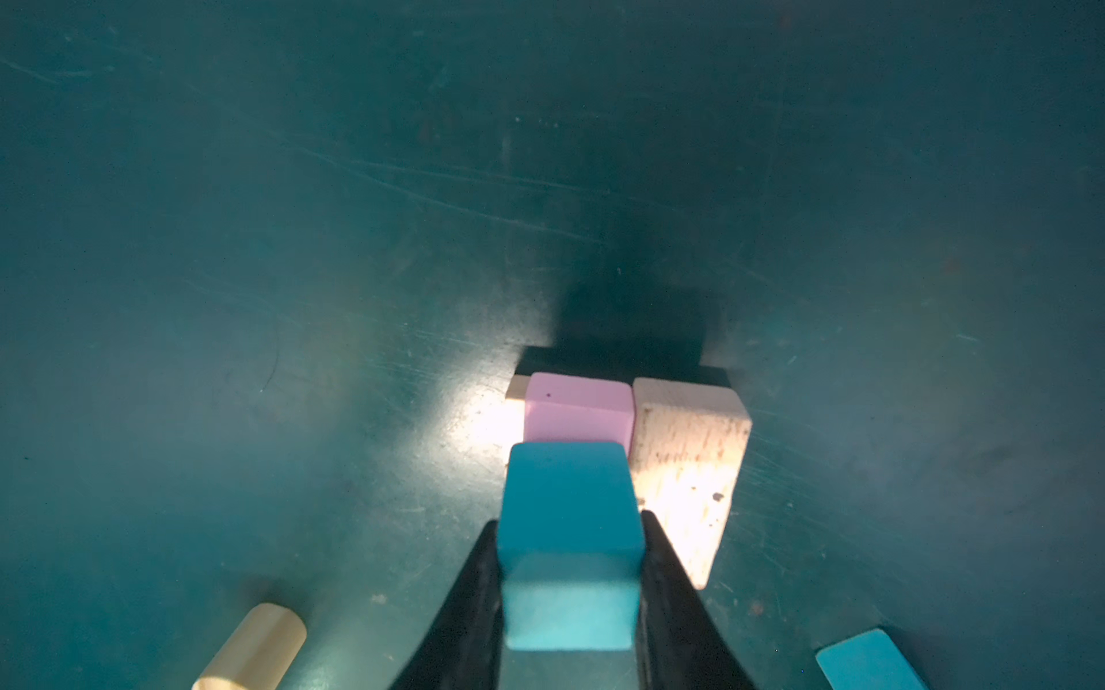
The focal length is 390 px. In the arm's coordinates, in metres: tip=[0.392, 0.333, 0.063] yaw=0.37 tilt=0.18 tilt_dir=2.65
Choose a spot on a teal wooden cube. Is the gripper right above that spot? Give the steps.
Teal wooden cube: pixel (570, 572)
Spot straight below the gripper: (551, 539)
Gap right in the picture ≈ 0.005 m
Gap up in the picture ≈ 0.009 m (measured parallel to the ground, though from here the point appears below the landing spot)
Picture right, in the arm's axes = (cos(yaw), sin(yaw)) = (cos(0.37), sin(0.37)) = (0.932, 0.362)
Picture up, in the arm's axes = (-sin(yaw), cos(yaw)) = (-0.362, 0.932)
Move = gap right × picture right + gap up × picture up = 0.005 × (0.932, 0.362) + 0.009 × (-0.362, 0.932) = (0.001, 0.010) m
New position = tip + move = (0.392, 0.333) + (0.001, 0.010) = (0.393, 0.343) m
Length of the move = √(0.001² + 0.010²) = 0.010 m
Lined up (within 0.02 m)? 0.010 < 0.02, so yes
